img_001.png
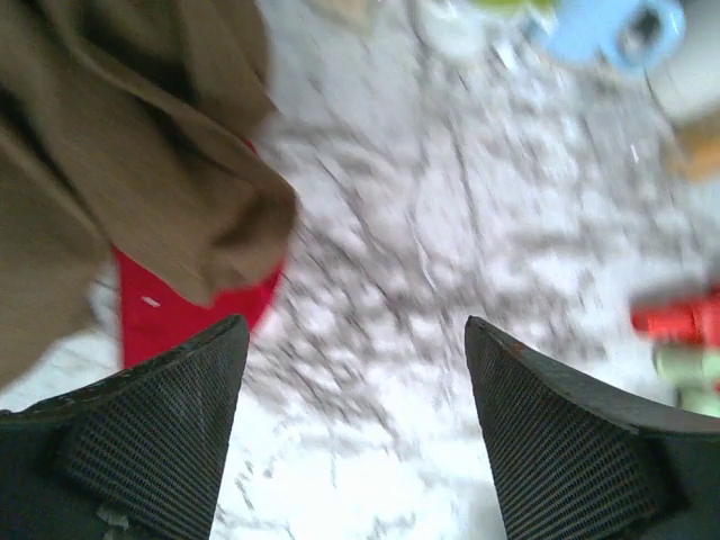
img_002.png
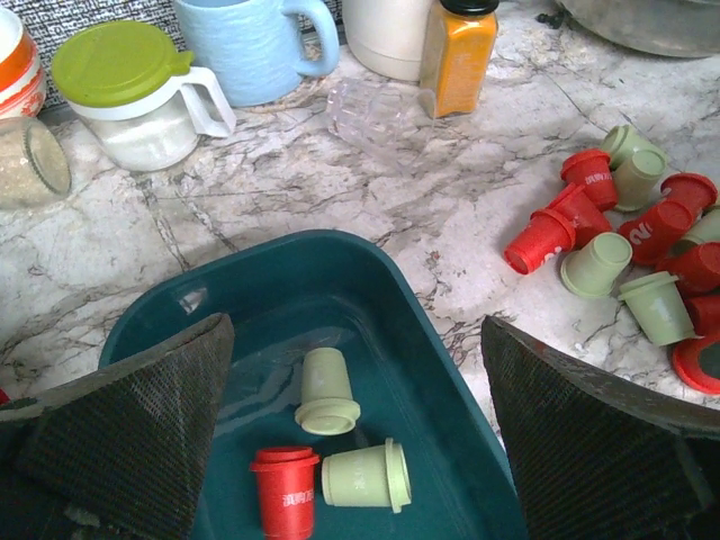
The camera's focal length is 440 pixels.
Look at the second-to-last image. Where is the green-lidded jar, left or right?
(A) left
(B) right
B
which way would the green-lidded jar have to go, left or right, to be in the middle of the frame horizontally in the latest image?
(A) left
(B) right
B
